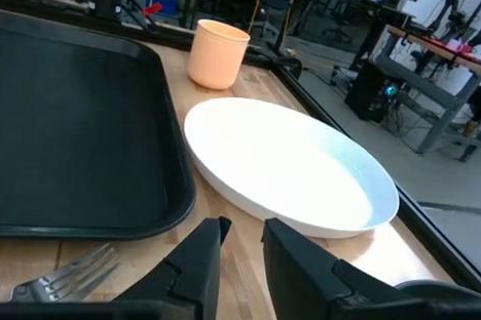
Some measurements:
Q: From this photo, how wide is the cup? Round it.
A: About 8 cm
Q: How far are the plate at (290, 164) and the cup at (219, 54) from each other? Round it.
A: About 21 cm
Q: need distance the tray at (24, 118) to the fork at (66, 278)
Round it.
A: About 22 cm
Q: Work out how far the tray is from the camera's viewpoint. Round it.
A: About 35 cm
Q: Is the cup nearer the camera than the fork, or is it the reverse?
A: The fork
